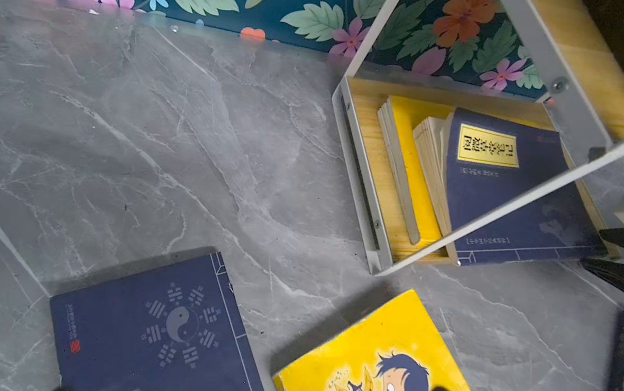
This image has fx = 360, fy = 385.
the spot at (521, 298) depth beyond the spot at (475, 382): 6.6 cm.
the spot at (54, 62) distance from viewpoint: 31.3 cm.
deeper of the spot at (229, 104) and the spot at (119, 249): The spot at (229, 104).
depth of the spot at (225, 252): 30.2 cm.
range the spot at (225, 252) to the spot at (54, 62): 24.4 cm.
